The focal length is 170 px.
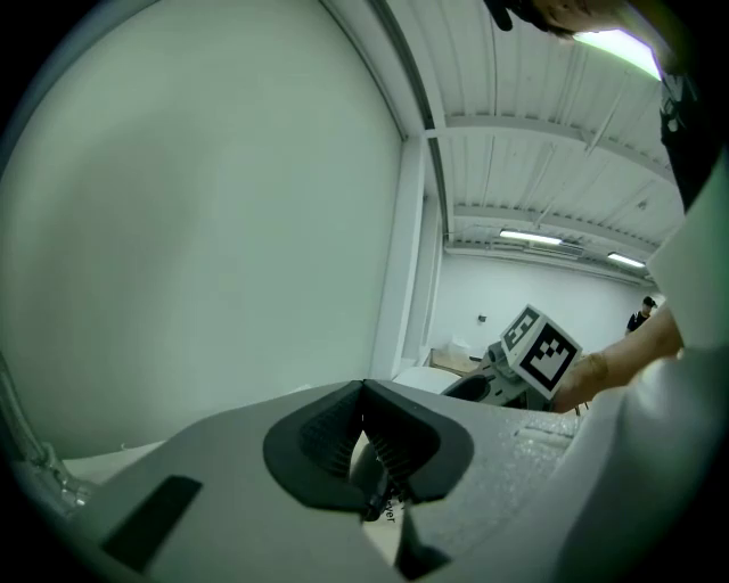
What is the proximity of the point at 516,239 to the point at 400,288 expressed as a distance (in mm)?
3745

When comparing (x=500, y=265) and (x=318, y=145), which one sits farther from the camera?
(x=500, y=265)

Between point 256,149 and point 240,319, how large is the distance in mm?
442

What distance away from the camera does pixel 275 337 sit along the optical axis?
1.556 feet

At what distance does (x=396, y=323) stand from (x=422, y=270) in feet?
3.907

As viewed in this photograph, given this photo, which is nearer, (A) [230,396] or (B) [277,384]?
(A) [230,396]

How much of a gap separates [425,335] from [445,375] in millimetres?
1398

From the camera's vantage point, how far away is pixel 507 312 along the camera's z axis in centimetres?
337.3

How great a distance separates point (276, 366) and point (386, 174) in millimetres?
1280

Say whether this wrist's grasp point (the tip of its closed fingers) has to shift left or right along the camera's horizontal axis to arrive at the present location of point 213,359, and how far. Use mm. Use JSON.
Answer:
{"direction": "left", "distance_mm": 361}

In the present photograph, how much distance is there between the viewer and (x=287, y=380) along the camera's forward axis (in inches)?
20.63

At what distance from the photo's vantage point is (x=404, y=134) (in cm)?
120.6

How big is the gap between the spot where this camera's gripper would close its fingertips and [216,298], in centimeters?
40.0

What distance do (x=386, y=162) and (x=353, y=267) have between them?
847mm

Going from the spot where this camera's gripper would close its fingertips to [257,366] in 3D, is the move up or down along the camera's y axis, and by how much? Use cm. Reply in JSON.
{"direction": "down", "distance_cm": 15.4}

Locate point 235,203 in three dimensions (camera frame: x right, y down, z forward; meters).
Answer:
(-0.302, -0.211, 0.320)

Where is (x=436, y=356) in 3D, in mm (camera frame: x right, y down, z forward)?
(827, 733, 1828)

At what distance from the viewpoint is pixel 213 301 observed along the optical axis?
31.1cm

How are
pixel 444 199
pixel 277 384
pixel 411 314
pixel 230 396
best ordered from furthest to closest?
pixel 444 199 → pixel 411 314 → pixel 277 384 → pixel 230 396

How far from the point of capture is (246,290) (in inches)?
15.12

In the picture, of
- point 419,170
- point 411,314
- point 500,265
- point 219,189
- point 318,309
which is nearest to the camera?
point 219,189

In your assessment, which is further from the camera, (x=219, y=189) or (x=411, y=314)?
(x=411, y=314)

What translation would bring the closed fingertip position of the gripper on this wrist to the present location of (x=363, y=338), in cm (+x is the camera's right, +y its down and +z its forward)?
(-1.3, 22.7, 92.9)

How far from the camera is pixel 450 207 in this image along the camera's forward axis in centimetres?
244.4

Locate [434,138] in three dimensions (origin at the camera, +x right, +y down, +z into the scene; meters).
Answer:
(0.734, -1.636, 1.374)

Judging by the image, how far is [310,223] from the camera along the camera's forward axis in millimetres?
547

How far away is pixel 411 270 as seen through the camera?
3.994ft
